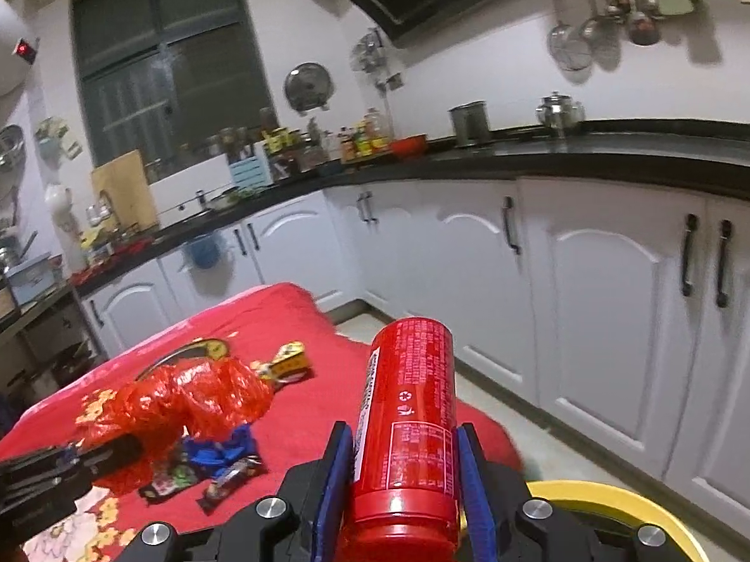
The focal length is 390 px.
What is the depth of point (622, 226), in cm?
53.9
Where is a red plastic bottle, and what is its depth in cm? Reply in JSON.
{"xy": [401, 519], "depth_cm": 8.9}
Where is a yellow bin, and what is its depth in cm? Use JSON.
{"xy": [581, 496], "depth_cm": 29.4}
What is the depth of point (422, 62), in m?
1.499
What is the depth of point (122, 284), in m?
1.380
